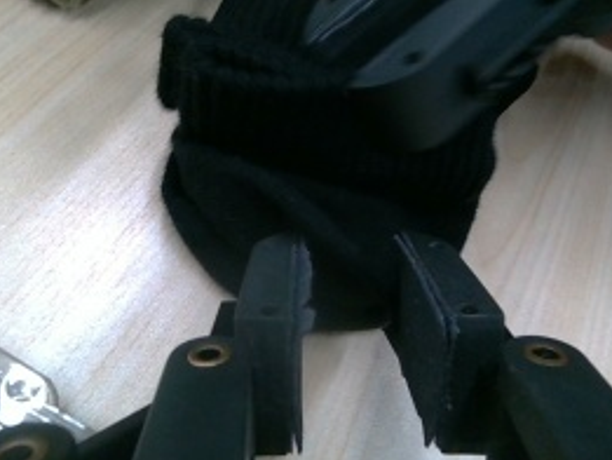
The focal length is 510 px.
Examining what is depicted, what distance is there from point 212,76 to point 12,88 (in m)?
0.06

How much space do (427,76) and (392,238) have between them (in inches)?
1.50

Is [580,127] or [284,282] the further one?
[580,127]

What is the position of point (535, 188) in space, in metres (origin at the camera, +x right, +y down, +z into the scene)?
(0.074, -0.013, 0.164)

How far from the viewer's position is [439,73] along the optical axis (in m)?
0.09

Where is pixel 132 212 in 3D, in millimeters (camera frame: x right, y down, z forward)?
(-40, -4, 117)

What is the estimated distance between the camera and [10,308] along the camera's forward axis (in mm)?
100

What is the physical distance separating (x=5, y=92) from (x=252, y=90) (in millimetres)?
67

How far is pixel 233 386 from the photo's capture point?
6.1 cm

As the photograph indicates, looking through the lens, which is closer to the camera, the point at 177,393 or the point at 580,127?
the point at 177,393

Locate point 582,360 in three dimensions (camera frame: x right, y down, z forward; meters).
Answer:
(0.036, 0.017, 0.066)

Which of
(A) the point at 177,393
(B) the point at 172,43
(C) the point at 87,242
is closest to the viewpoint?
(A) the point at 177,393

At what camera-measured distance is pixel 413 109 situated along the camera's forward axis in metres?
0.09

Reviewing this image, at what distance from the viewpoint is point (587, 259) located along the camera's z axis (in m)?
0.16

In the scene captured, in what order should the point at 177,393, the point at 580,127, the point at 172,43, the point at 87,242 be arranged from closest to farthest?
the point at 177,393, the point at 172,43, the point at 87,242, the point at 580,127

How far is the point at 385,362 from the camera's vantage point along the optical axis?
0.12m

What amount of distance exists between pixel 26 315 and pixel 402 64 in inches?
3.42

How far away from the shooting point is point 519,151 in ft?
0.56

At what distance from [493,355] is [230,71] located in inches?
2.60

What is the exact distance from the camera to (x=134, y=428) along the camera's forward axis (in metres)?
0.06

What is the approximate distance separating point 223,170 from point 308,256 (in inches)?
0.99

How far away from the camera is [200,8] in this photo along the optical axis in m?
0.15
